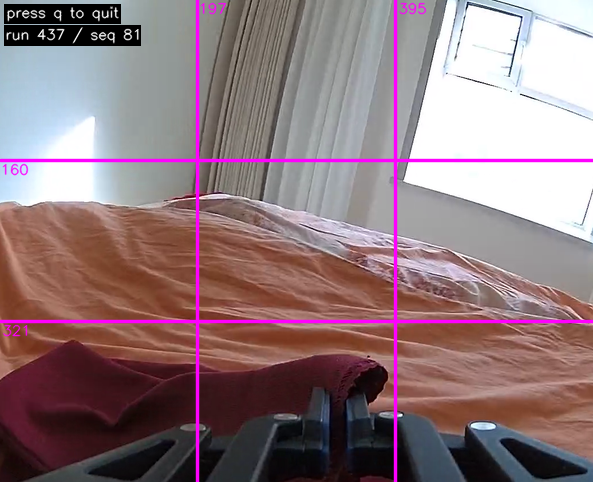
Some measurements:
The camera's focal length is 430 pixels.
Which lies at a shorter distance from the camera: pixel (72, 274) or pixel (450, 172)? Pixel (72, 274).
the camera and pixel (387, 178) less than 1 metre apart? No.
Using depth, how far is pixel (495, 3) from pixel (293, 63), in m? About 1.68 metres.
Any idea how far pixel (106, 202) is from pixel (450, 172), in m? About 2.30 metres.
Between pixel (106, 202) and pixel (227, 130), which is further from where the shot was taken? Pixel (227, 130).
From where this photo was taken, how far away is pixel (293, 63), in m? About 2.62 metres.
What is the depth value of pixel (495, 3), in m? About 2.67 metres.
